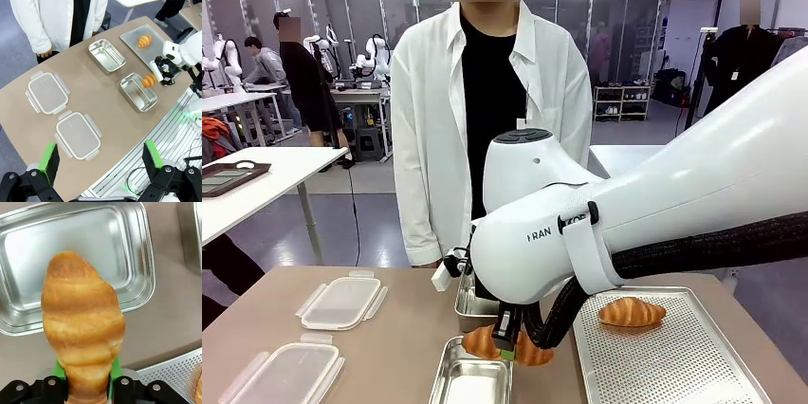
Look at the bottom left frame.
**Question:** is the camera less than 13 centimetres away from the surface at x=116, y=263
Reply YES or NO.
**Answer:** NO

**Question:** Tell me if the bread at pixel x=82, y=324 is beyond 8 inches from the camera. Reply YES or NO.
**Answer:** NO

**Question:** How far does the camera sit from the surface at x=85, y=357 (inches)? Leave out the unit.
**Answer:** 4.1

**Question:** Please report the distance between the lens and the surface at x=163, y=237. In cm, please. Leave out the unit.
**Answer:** 25.4

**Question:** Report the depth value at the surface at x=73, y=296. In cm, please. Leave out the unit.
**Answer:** 10.4

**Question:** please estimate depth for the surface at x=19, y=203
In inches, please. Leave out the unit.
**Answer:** 8.2

